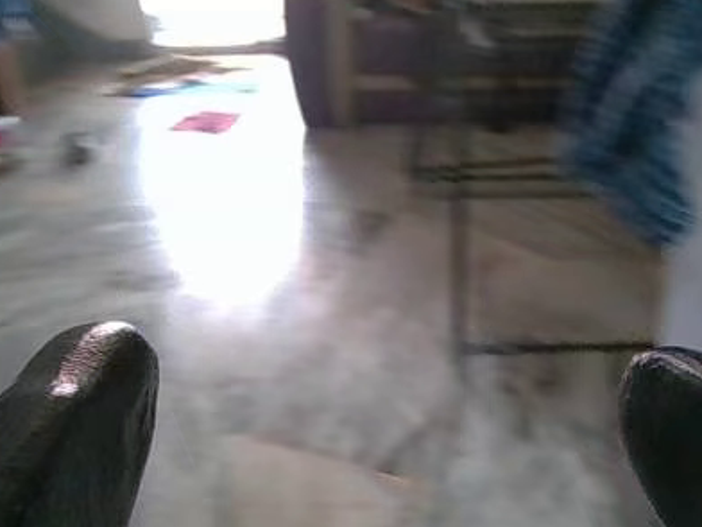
For my depth test, please say which of point x=81, y=354 and point x=339, y=515 is the farther object.
A) point x=339, y=515 B) point x=81, y=354
A
What's the z-distance of point x=516, y=524 from the camera?
A) 38.7 centimetres B) 62.6 centimetres C) 101.2 centimetres D) 24.0 centimetres
C
Could you estimate how far point x=518, y=524 is from the camera?
A) 101.2 centimetres B) 55.9 centimetres C) 30.9 centimetres D) 17.1 centimetres
A
How much distance separates the camera from point x=663, y=461?
A) 1.5 centimetres B) 5.0 centimetres C) 2.7 centimetres D) 9.0 centimetres
D
Tell me if point x=661, y=414 is beyond 20 centimetres from the camera.
A) Yes B) No
B
How far away from the viewer does point x=142, y=361 sit?
A) 9.4 centimetres B) 5.5 centimetres C) 16.2 centimetres D) 27.9 centimetres
A
